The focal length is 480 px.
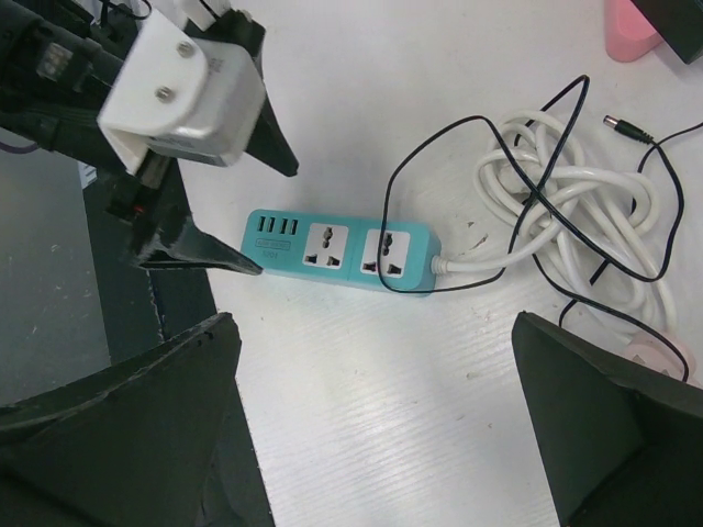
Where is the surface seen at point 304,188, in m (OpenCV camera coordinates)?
(-0.040, -0.066, 0.421)

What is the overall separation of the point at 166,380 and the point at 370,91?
0.364 meters

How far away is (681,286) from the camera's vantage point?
29.1cm

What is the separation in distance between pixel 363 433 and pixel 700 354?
23.2cm

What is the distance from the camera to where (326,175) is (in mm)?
415

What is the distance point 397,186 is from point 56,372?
1.283ft

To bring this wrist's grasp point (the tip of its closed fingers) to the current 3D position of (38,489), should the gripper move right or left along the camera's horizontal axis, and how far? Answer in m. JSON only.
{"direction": "left", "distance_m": 0.050}

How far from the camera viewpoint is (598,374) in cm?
9.0

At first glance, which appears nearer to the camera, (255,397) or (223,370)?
(223,370)

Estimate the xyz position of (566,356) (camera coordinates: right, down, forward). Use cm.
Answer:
(5.0, 2.1, 10.6)

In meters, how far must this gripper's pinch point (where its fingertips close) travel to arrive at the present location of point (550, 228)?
0.177

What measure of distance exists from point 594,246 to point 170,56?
245 millimetres

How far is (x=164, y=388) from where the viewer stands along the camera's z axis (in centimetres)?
10.1

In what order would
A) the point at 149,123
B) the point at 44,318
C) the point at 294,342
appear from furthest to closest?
the point at 44,318 → the point at 294,342 → the point at 149,123

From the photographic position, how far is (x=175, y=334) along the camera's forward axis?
0.444m

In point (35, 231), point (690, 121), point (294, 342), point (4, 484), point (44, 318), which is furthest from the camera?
point (35, 231)

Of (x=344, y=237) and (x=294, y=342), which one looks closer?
(x=344, y=237)

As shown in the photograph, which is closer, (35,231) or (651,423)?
(651,423)

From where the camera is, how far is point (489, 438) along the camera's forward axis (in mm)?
318

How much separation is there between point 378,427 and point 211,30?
278 millimetres

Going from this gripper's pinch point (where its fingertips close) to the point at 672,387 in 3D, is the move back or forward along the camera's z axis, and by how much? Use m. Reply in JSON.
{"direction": "back", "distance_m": 0.065}

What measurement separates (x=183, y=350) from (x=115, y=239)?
43.8cm

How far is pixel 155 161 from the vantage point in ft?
0.732

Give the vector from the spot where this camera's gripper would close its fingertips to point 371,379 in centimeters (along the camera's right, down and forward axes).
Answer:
(0.8, 6.9, 21.1)

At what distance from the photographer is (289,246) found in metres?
0.377

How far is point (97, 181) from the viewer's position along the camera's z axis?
528 millimetres

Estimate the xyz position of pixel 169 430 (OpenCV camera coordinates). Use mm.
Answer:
(-39, 36, 104)
